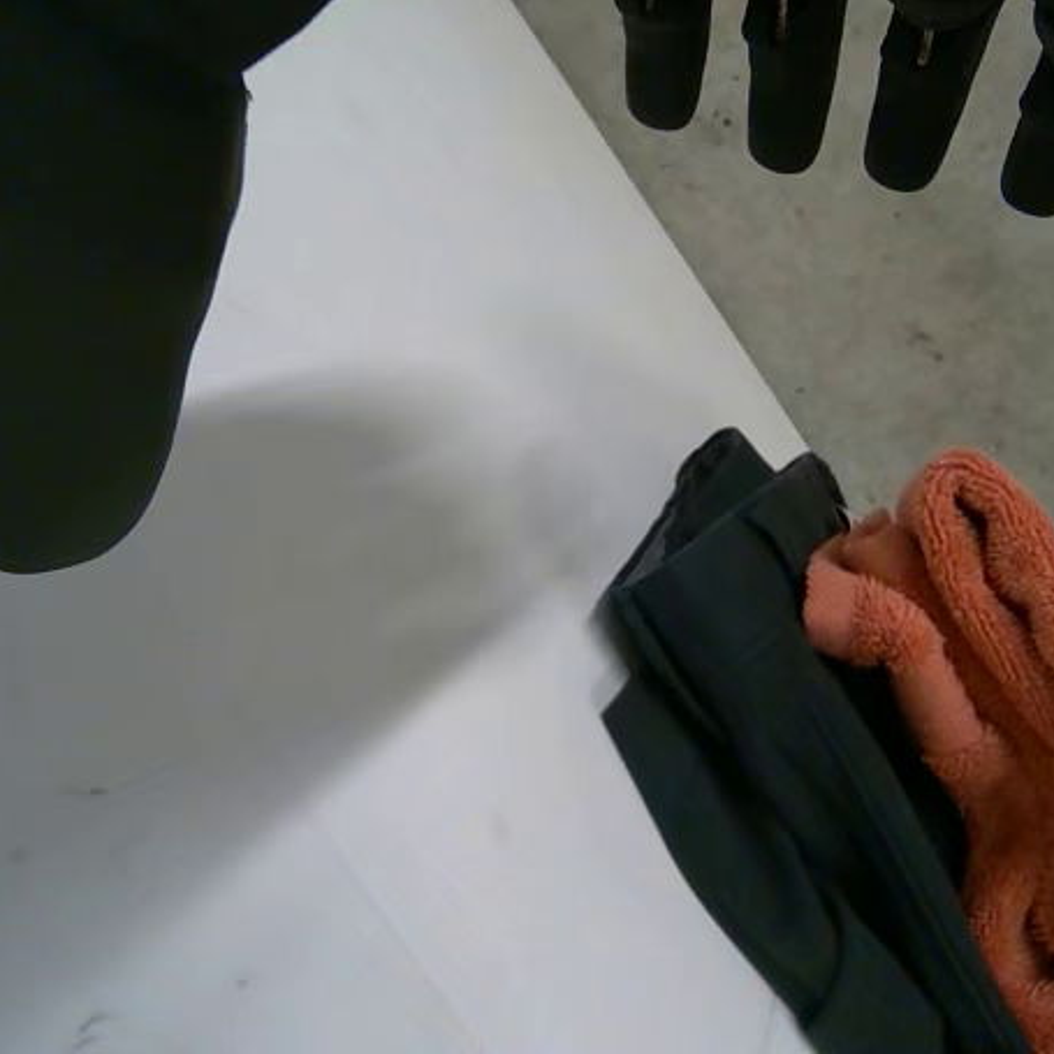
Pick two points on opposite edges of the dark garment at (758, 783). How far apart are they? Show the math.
Actual size ≈ 8.2 cm
Edge pixels: (657, 821), (905, 730)
Size in pixels = sqrt((905 - 657)^2 + (821 - 730)^2) = 264 px
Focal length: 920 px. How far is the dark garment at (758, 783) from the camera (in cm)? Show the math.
Depth = focal length * actual size / size in pixels = 920 * 8.2 / 264 = 28.6 cm
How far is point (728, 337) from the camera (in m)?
0.657
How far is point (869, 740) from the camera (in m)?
0.269
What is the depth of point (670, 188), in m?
0.662
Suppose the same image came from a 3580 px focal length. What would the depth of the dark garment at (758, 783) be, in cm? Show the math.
Depth = focal length * actual size / size in pixels = 3580 * 8.2 / 264 = 111.2 cm
